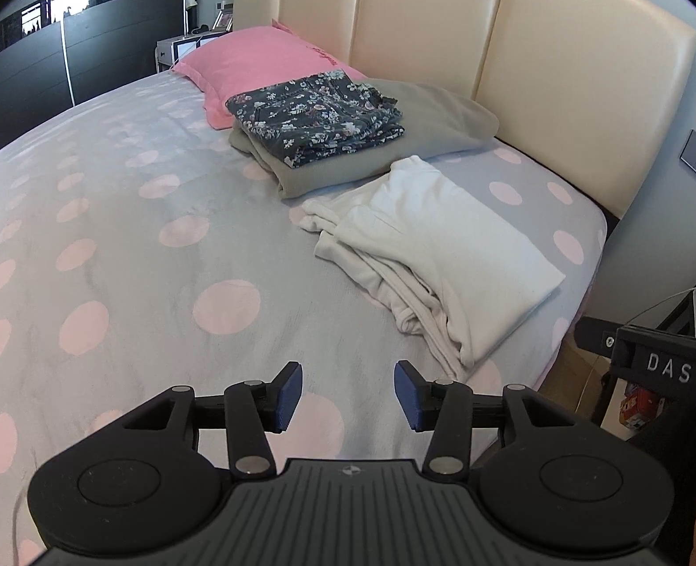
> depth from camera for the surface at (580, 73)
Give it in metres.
About 0.495 m.
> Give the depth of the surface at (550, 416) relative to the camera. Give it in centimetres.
About 7.5 cm.
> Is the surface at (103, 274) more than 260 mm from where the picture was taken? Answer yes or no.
Yes.
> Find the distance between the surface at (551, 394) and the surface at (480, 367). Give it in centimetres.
About 75.3 cm.
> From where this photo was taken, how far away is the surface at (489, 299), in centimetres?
About 33.5 cm.
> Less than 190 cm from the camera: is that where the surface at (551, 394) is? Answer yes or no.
Yes.
